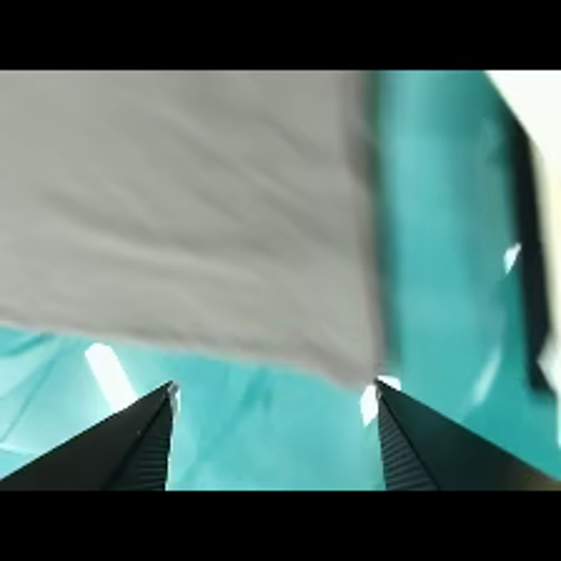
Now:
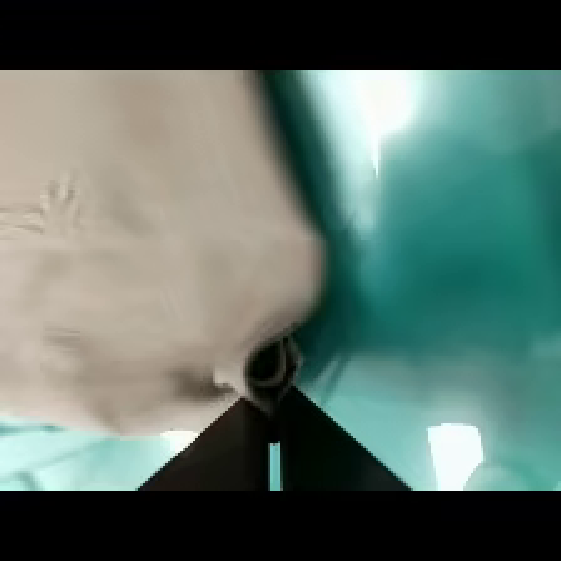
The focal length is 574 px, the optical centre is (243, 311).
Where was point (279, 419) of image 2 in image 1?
on the gripper
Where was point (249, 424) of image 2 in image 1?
on the gripper
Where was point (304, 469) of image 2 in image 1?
on the gripper
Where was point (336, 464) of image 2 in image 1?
on the gripper
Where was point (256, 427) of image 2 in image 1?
on the gripper
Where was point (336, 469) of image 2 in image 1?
on the gripper
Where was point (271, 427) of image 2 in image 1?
on the gripper
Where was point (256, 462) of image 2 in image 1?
on the gripper
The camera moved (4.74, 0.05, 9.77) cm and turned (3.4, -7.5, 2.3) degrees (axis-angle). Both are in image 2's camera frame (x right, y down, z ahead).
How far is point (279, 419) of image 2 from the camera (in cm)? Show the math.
Same point in image 1: it moves with the camera, so can't triangulate
Depth by eye ≈ 13.9 cm
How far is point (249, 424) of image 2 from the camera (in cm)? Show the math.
Same point in image 1: it moves with the camera, so can't triangulate
Depth by eye ≈ 13.3 cm
